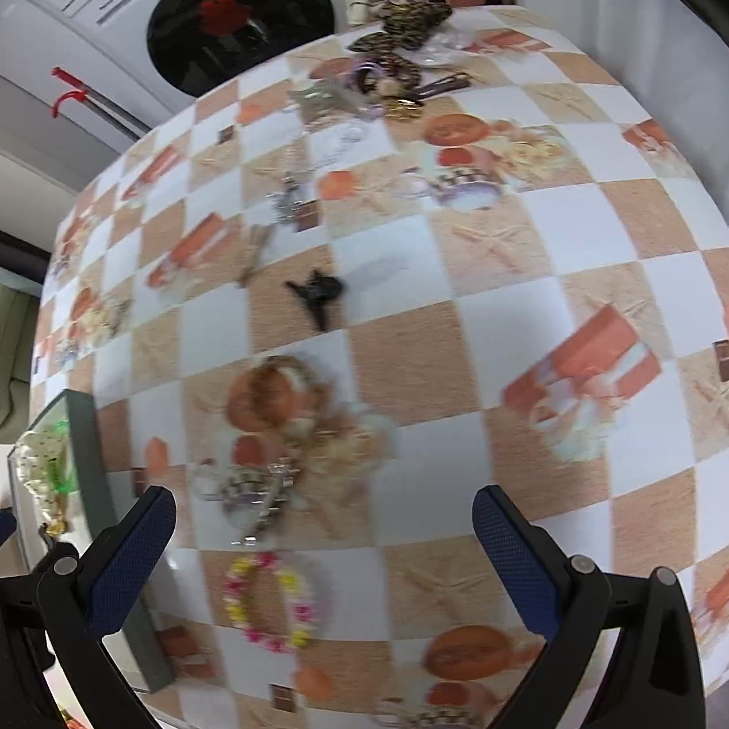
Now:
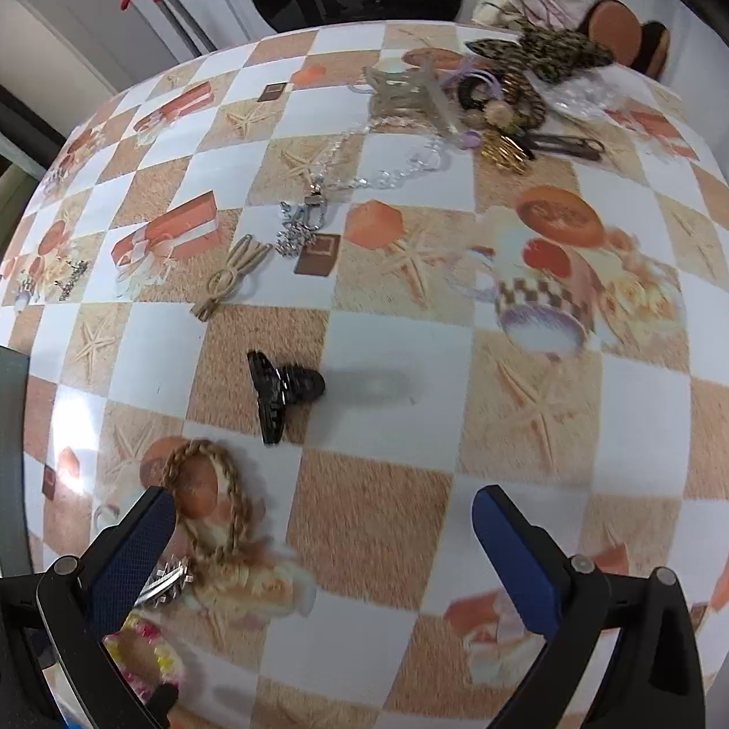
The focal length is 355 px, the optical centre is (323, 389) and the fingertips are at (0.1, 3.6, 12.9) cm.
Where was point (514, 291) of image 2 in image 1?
[441, 183]
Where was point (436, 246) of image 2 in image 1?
[380, 180]
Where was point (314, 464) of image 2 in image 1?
[357, 334]
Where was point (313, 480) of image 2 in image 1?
[361, 345]
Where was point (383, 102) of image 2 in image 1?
[308, 111]
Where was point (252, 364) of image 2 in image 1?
[290, 292]
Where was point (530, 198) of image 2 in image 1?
[429, 128]
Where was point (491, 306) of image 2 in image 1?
[429, 197]
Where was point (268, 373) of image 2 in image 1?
[304, 292]
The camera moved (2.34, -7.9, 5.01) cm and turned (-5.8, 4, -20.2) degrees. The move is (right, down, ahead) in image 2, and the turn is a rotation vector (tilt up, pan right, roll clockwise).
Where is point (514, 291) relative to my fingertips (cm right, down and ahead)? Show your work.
Match in image 1: (441, 183)
Lens distortion: too large to triangulate
Depth: about 14.2 cm
Right of the camera: about 8.9 cm
Down from the camera: about -4.5 cm
Offset = (right, down, depth) - fingertips = (8.9, -4.5, 14.2) - (0.1, 3.6, 12.9) = (8.8, -8.1, 1.3) cm
Between the fingers? no
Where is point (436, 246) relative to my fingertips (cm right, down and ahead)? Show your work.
Match in image 1: (380, 180)
Lens distortion: too large to triangulate
Depth: about 15.6 cm
Right of the camera: about 5.5 cm
Down from the camera: about -6.9 cm
Offset = (right, down, depth) - fingertips = (5.5, -6.9, 15.6) - (0.1, 3.6, 12.9) = (5.4, -10.5, 2.7) cm
Between the fingers? no
